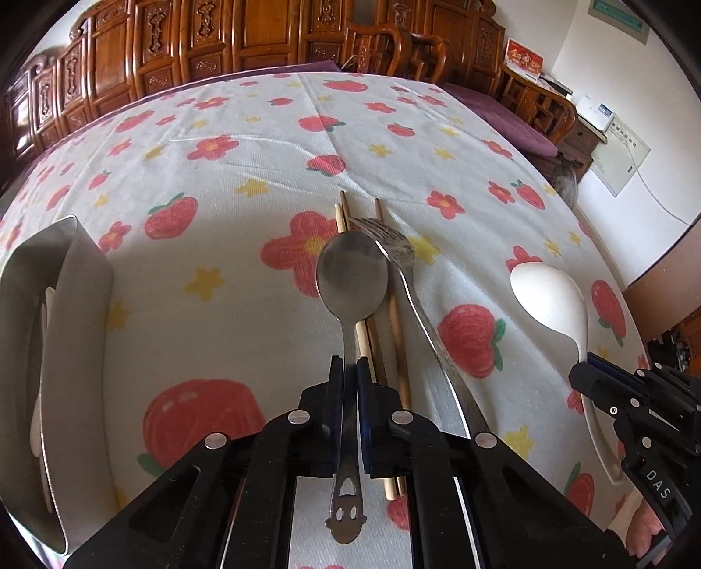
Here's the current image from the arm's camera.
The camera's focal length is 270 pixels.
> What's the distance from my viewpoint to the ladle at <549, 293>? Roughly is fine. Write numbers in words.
Twelve centimetres.
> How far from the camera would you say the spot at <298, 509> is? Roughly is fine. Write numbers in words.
Ten centimetres.
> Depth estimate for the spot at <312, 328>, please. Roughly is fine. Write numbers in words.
Fifteen centimetres.
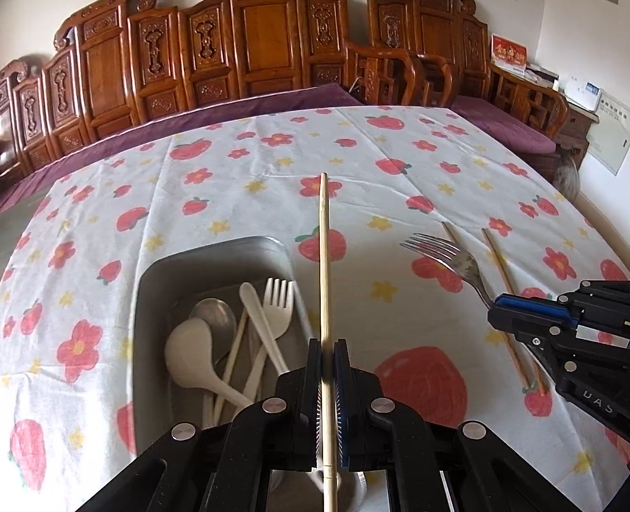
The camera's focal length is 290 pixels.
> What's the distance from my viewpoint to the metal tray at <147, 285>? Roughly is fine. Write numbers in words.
Twenty-one centimetres.
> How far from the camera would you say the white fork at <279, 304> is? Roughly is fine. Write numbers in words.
Twenty-three centimetres.
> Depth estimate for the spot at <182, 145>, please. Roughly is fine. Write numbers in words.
Fifty centimetres.
